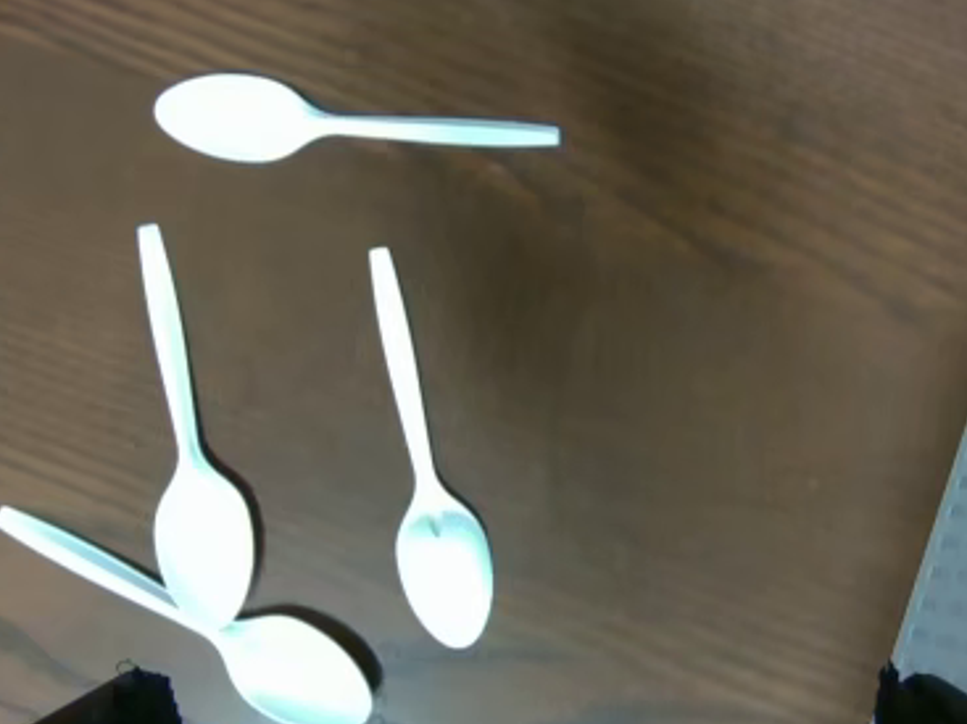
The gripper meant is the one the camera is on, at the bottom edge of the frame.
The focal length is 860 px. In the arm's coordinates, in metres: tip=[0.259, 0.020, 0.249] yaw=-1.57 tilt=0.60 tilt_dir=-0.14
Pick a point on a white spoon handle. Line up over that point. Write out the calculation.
White spoon handle: pixel (154, 259)
Spot straight below the gripper: (456, 586)
Gap right in the image ≈ -0.130 m
Gap up in the image ≈ 0.134 m
Image right, in the arm's axes = (cos(yaw), sin(yaw)) = (cos(-1.57), sin(-1.57)) = (0.001, -1.000)
Image up, in the arm's axes = (-sin(yaw), cos(yaw)) = (1.000, 0.001)
Move = gap right * image right + gap up * image up = -0.130 * (0.001, -1.000) + 0.134 * (1.000, 0.001) = (0.134, 0.130) m
Goal = tip + move = (0.259, 0.020) + (0.134, 0.130) = (0.393, 0.150) m
Length of the move = sqrt(0.134^2 + 0.130^2) = 0.187 m
Already lined up (within 0.02 m)? 0.187 >= 0.02, so no
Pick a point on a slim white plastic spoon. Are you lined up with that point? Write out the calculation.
Slim white plastic spoon: pixel (299, 680)
Spot straight below the gripper: (456, 586)
Gap right in the image ≈ -0.061 m
Gap up in the image ≈ -0.037 m
Image right, in the arm's axes = (cos(yaw), sin(yaw)) = (cos(-1.57), sin(-1.57)) = (0.001, -1.000)
Image up, in the arm's axes = (-sin(yaw), cos(yaw)) = (1.000, 0.001)
Move = gap right * image right + gap up * image up = -0.061 * (0.001, -1.000) + (-0.037) * (1.000, 0.001) = (-0.037, 0.061) m
Goal = tip + move = (0.259, 0.020) + (-0.037, 0.061) = (0.222, 0.081) m
Length of the move = sqrt((-0.037)^2 + 0.061^2) = 0.071 m
Lined up (within 0.02 m)? 0.071 >= 0.02, so no
